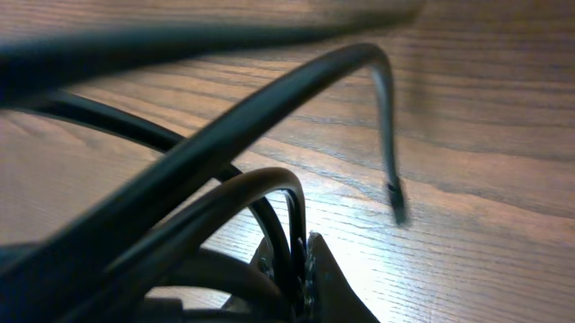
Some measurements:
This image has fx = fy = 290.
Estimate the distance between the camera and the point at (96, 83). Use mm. about 267 mm
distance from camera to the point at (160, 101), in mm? about 243 mm
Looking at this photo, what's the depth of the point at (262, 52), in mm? about 208 mm
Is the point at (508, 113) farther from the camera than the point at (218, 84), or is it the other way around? the point at (218, 84)
